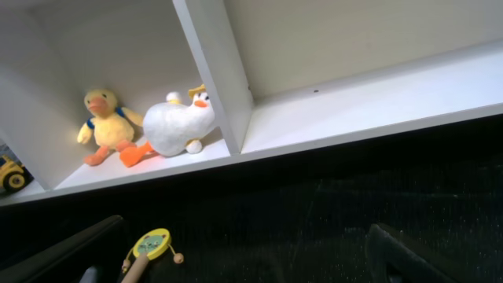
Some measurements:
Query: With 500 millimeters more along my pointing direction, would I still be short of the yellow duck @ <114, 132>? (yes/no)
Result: No
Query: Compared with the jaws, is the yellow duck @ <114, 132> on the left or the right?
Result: left
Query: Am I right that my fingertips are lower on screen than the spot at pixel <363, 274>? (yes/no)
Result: No
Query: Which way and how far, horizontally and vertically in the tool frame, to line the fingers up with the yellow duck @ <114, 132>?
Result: Left 242 millimeters, down 120 millimeters
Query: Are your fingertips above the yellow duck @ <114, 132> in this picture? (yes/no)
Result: No
